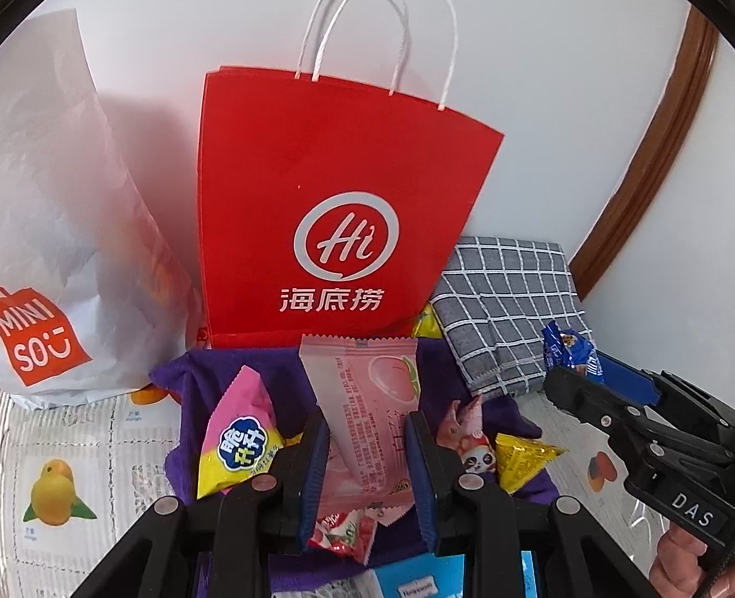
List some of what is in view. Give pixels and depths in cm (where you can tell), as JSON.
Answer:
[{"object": "pink peach packet", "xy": [365, 414], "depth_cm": 11.2}, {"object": "fruit-print tablecloth", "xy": [63, 472]}, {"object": "purple cloth", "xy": [195, 393], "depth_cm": 24.8}]

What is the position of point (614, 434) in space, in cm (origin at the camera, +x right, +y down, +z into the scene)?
(10.5, 5.3, 10.0)

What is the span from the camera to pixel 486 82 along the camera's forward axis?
0.966 feet

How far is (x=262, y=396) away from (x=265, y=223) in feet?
0.41

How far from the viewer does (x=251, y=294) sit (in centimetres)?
26.1

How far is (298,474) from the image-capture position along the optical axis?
0.08 metres

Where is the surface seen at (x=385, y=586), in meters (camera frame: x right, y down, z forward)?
(0.012, 0.181, 0.148)

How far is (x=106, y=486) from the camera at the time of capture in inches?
6.88

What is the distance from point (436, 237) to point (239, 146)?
183 mm

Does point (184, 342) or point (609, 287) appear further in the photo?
point (609, 287)

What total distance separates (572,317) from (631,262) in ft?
0.72

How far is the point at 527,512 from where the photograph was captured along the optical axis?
0.211ft

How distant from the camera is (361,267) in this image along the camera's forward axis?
0.915 feet

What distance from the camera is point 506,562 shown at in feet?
0.14

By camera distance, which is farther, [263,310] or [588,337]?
[588,337]

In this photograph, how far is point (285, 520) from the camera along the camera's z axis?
0.208 feet

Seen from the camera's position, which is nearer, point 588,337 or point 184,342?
point 184,342
